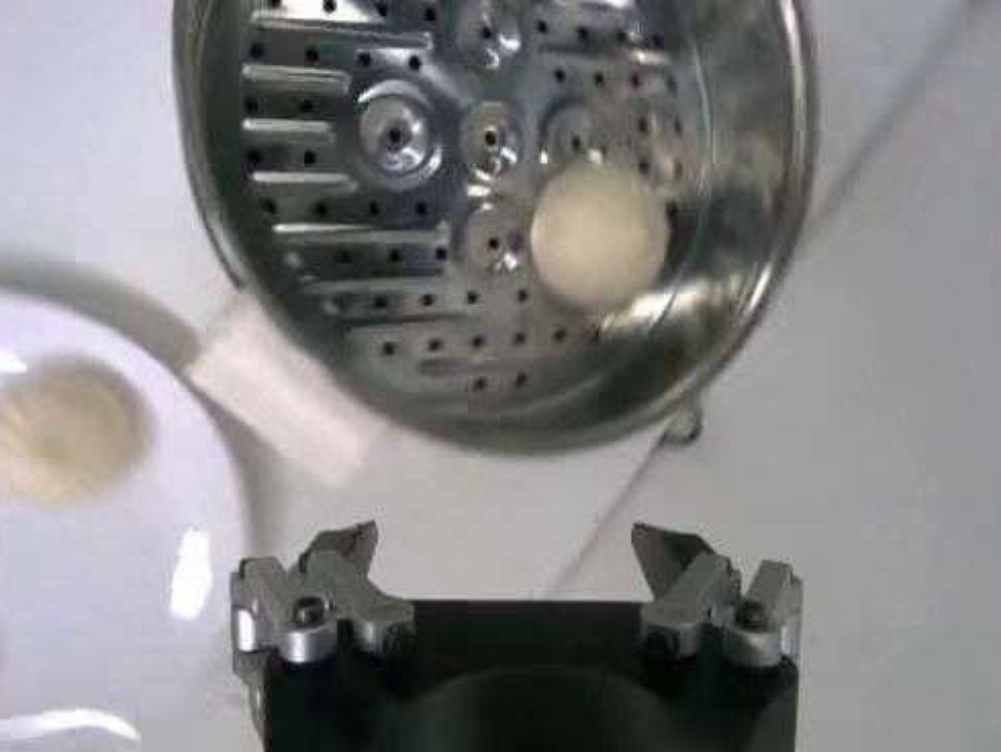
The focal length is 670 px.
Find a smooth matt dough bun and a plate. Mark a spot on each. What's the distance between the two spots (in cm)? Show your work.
Smooth matt dough bun: at (601, 231), depth ≈ 33.5 cm
Plate: at (88, 583), depth ≈ 42.4 cm
Offset across the image ≈ 37.1 cm
Depth offset = 42.4 - 33.5 = 8.9 cm
Distance = √(offset across the image² + depth offset²) = √(37.1² + 8.9²) = 38.2 cm
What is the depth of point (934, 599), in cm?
62.9
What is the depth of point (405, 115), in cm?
33.4
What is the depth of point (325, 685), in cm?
13.6
